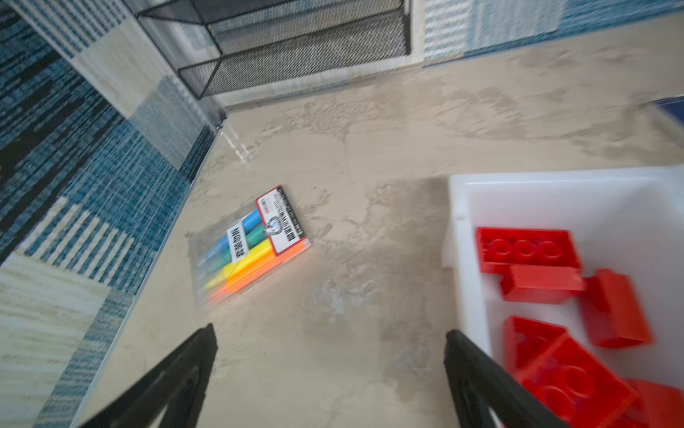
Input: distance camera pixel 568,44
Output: 344 millimeters
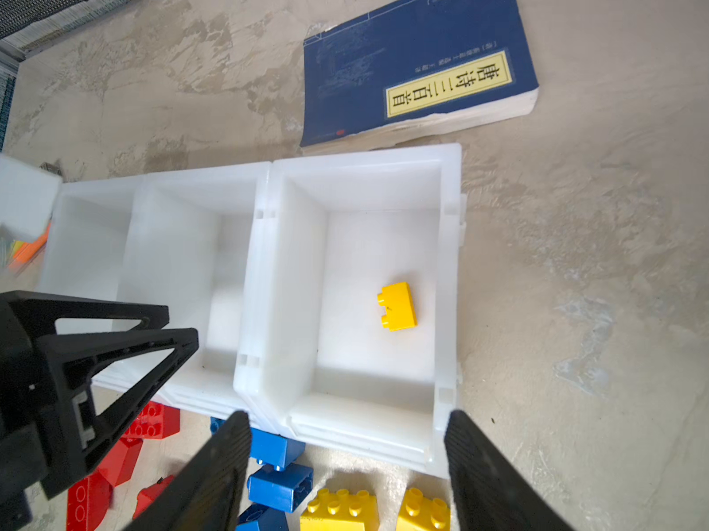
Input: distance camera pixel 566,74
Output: 224 millimeters
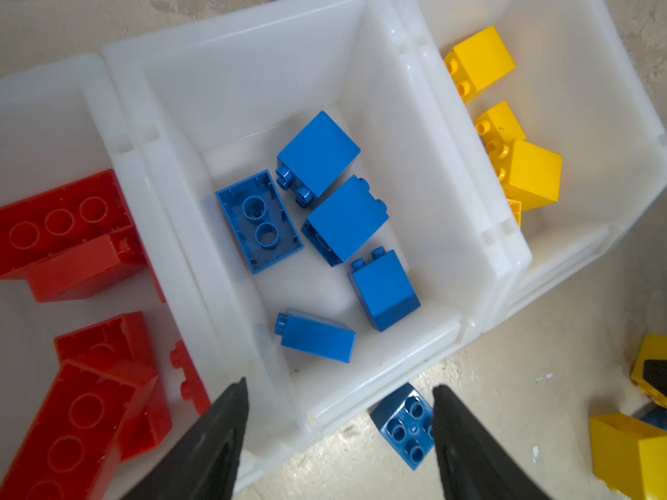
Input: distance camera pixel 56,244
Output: 149 millimeters
